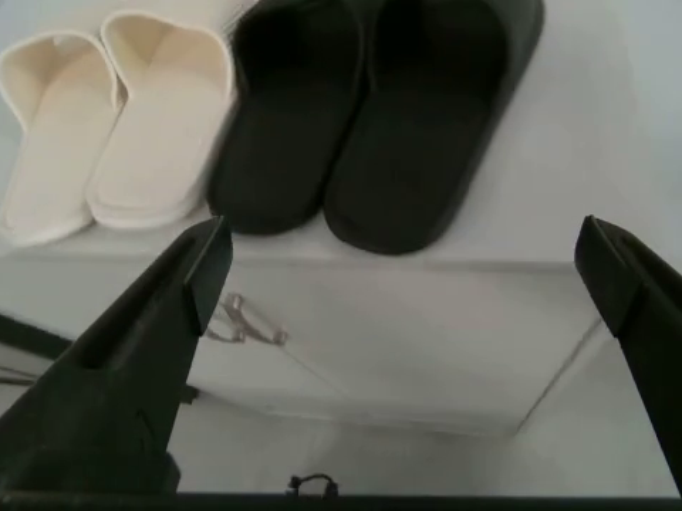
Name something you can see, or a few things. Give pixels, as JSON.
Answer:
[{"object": "black slippers", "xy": [378, 115]}]

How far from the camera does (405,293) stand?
0.367 m

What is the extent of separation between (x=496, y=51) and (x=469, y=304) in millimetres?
198

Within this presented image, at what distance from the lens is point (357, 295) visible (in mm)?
387

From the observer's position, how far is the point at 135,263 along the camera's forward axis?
1.262 ft

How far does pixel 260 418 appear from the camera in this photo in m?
1.045

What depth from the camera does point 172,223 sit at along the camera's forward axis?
0.380 m

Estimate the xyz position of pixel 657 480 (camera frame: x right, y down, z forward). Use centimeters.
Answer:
(56.0, 40.0, 77.6)

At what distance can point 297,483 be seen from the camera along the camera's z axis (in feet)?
3.153

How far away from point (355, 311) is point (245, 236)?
0.120m

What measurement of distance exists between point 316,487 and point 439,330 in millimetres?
664

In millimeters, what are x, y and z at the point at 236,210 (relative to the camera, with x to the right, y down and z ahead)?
(-81, -35, 371)

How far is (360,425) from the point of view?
0.955 m

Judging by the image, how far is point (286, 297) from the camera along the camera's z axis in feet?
1.360
